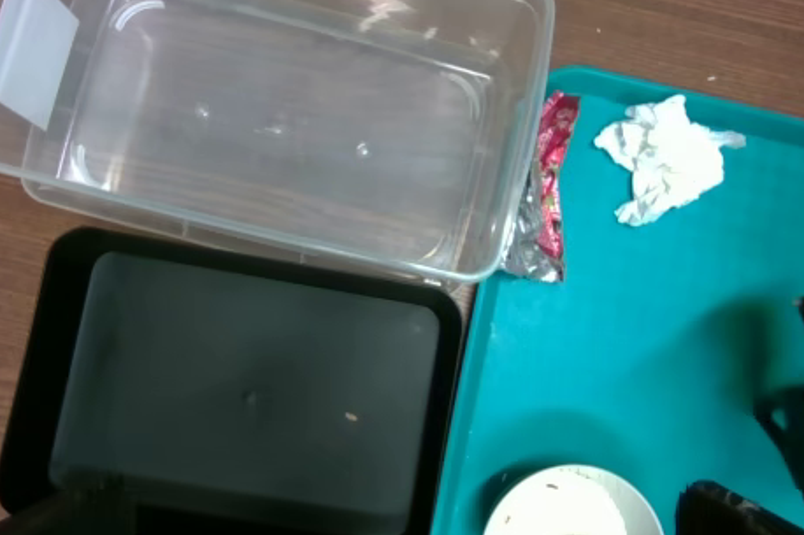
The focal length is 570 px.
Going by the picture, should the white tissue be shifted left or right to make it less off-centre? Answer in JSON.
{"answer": "left"}

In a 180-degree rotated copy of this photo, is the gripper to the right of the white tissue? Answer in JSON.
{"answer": "yes"}

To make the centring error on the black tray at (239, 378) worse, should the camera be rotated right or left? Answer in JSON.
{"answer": "right"}

